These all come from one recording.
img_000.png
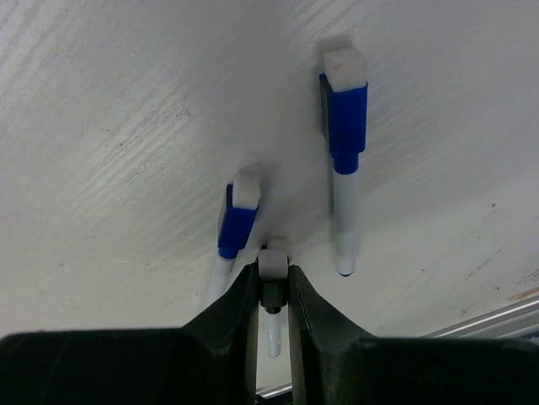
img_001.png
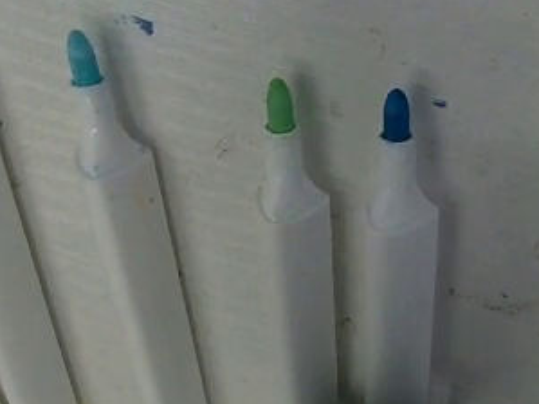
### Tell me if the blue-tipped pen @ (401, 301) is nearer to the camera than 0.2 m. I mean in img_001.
Yes

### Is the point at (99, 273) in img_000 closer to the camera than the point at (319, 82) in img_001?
No

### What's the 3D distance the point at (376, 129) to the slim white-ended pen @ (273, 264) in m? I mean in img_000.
0.066

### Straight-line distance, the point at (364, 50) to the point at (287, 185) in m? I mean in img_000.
0.055

